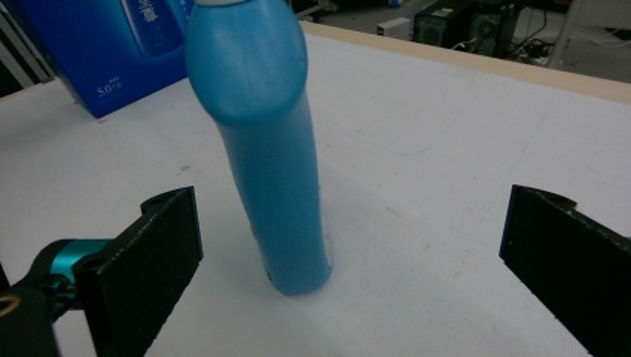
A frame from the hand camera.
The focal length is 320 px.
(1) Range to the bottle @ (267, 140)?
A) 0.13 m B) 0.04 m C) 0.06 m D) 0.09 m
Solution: A
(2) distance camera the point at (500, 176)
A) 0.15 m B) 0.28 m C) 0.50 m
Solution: B
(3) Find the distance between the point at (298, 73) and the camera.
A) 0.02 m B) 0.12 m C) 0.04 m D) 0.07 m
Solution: B
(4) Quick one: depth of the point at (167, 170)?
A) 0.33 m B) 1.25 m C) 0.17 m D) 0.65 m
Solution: A
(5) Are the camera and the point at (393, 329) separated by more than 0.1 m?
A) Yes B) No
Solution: A
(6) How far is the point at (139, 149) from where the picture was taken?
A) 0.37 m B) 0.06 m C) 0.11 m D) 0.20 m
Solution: A
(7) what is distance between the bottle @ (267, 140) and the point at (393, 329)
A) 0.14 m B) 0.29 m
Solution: A
